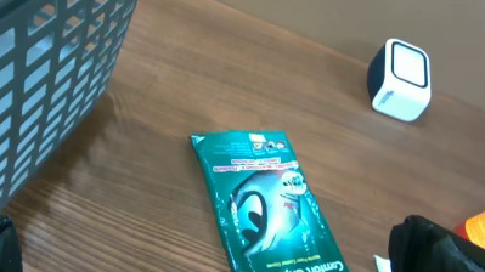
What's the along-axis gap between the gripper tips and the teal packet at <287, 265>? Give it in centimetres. Around 21.5cm.
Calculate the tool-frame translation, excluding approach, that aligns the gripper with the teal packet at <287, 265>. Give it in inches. Right 3.0in, down 10.2in.
